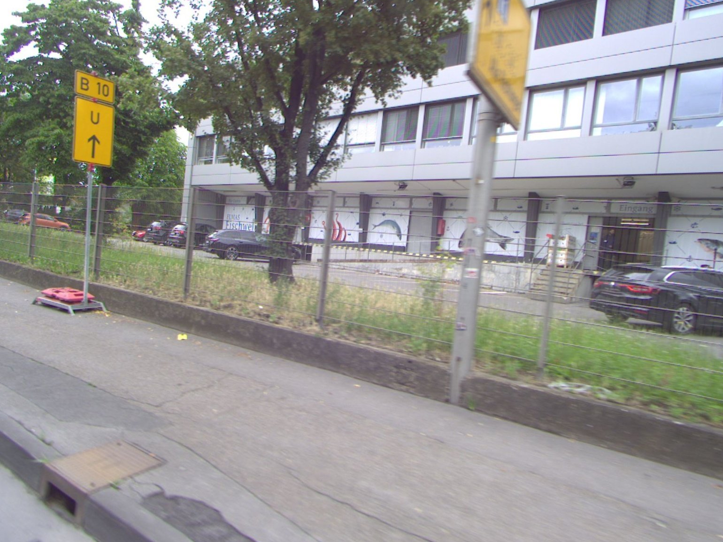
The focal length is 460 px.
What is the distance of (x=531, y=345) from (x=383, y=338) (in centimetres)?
155

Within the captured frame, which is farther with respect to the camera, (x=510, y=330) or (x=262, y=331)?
(x=262, y=331)

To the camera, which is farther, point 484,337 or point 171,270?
point 171,270

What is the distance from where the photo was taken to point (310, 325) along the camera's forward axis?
563 cm

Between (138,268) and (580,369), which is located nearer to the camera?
(580,369)

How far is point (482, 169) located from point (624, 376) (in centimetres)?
221

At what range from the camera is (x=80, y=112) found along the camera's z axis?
6757 millimetres

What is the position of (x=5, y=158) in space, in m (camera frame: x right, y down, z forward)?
(-10.19, -3.08, 13.20)

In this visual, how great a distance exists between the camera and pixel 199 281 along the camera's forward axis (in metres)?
7.38

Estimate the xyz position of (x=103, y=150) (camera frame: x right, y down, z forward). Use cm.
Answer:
(-397, -178, 711)

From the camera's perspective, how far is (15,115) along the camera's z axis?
42.4ft

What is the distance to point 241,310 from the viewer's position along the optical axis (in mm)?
6257

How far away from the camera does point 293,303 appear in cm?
655

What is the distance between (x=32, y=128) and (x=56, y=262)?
20.2 ft

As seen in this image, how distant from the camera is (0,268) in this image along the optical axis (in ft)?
32.2

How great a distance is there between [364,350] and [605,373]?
2298 millimetres

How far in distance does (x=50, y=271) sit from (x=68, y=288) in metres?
1.88

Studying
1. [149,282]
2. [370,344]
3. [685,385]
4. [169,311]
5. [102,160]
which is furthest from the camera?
[149,282]

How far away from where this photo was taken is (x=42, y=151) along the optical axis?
12.5m

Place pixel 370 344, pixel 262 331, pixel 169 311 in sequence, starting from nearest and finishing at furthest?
1. pixel 370 344
2. pixel 262 331
3. pixel 169 311

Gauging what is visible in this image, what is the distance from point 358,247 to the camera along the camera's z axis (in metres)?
27.5

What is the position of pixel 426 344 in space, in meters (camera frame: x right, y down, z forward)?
(0.68, 0.75, 4.87)

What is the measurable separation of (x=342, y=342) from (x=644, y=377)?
2.88m
